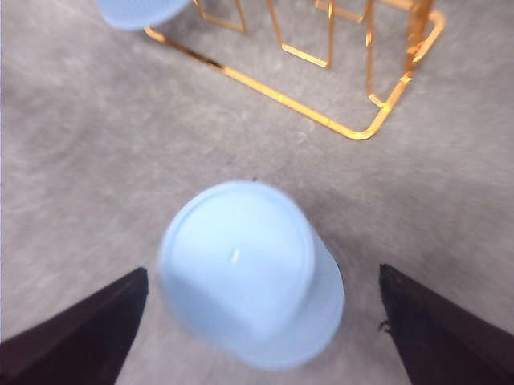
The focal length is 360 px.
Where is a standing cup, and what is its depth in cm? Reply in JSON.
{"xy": [245, 269], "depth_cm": 12.4}
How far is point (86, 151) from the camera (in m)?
0.288
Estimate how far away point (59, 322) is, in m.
0.087
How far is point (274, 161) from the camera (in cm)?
25.9
